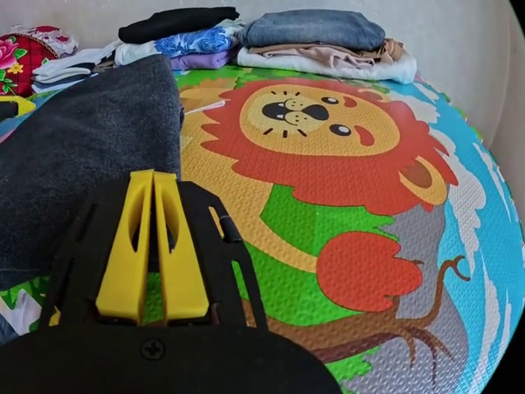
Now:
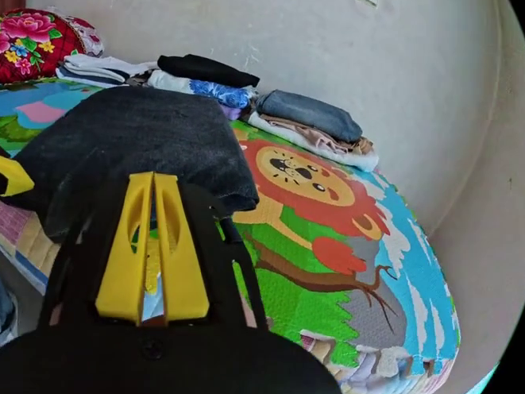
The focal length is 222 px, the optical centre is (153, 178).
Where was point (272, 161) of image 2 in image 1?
[265, 110]
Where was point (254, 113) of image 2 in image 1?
[242, 50]
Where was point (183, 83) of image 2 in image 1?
[147, 48]
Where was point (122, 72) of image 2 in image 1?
[87, 63]
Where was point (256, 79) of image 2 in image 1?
[232, 10]
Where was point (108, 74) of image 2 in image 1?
[75, 71]
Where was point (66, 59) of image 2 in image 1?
[35, 72]
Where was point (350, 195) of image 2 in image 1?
[392, 129]
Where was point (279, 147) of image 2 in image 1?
[280, 83]
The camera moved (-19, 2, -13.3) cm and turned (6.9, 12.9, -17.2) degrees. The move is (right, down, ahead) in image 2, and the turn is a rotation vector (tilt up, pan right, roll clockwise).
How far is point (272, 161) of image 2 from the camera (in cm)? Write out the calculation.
In image 1: (265, 110)
Lens distortion: too large to triangulate
Depth by eye ≈ 58.8 cm
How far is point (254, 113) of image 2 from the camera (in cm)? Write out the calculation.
In image 1: (242, 50)
Lens distortion: too large to triangulate
Depth by eye ≈ 86.2 cm
